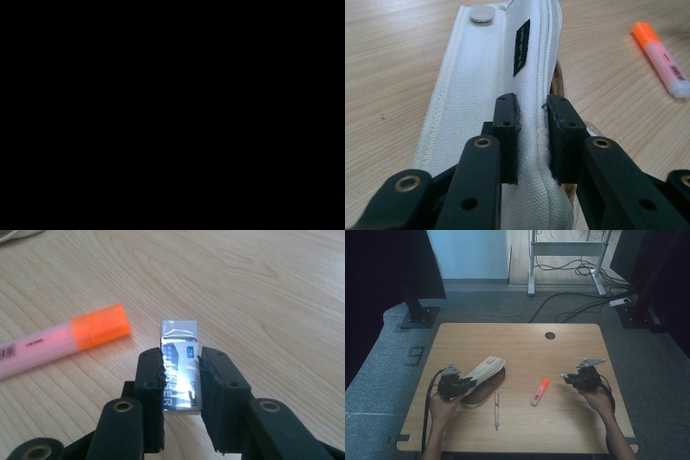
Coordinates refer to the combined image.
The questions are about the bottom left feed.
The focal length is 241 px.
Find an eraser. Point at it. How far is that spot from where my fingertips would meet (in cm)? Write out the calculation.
Where the fingertips would meet: at (178, 367), depth ≈ 11.2 cm
Eraser: at (179, 334), depth ≈ 9.7 cm
Forward = object depth - fingertip depth = 9.7 - 11.2 = -1.5 cm
Right of the fingertips ≈ -0.1 cm
Down from the fingertips ≈ -1.4 cm
Straight-line distance = √(forward² + right² + down²) = √((-1.5)² + (-0.1)² + (-1.4)²) = 2.1 cm
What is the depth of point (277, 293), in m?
0.189
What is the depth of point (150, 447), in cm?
7.4
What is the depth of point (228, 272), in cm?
20.4
